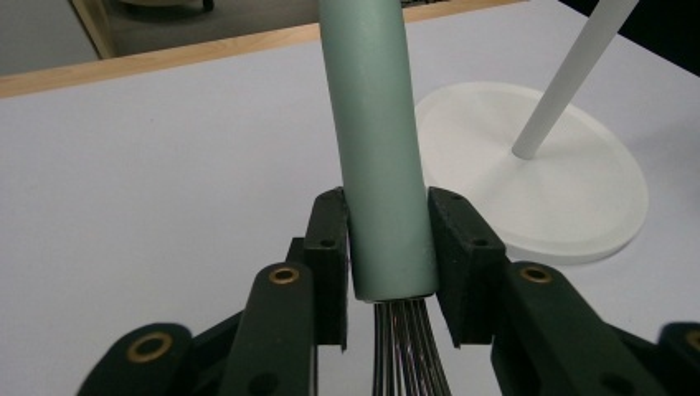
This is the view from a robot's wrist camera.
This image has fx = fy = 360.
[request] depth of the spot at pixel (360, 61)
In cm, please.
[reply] 8.5
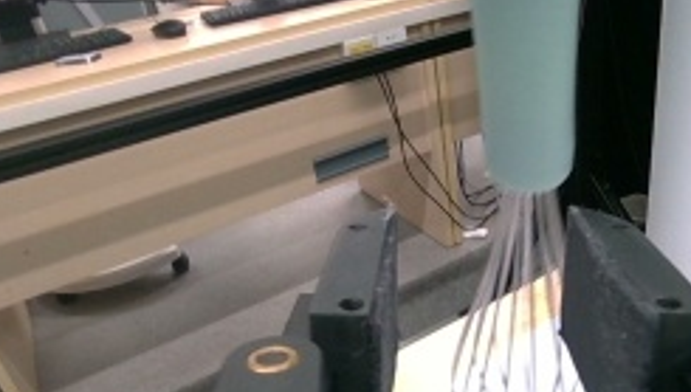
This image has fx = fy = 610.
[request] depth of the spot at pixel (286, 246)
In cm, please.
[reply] 191.5
